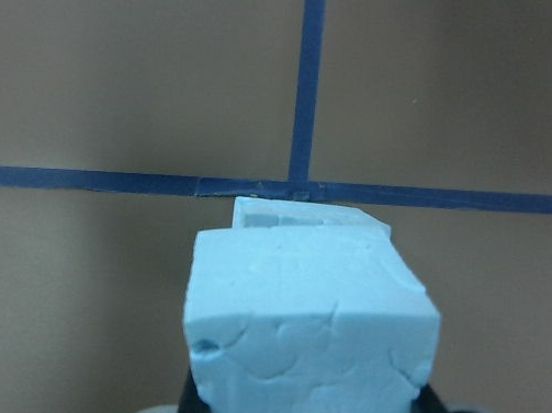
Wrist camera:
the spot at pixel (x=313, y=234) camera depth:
15.6 centimetres
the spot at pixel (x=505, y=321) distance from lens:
27.5 centimetres
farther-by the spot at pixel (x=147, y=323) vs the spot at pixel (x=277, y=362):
13.4 centimetres
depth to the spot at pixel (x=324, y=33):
24.7 centimetres
